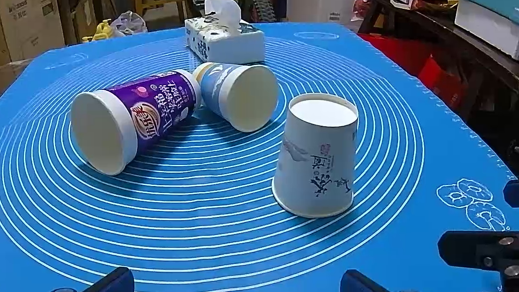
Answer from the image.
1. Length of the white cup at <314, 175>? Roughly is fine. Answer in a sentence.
A ruler laid along the white cup at <314, 175> would read about 0.10 m.
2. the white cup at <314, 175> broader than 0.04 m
Yes.
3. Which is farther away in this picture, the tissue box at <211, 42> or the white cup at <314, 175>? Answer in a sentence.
Seen from the camera, of the tissue box at <211, 42> and the white cup at <314, 175> the further one is the tissue box.
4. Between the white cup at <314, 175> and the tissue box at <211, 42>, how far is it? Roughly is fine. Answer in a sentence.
The tissue box at <211, 42> and the white cup at <314, 175> are 0.31 m apart.
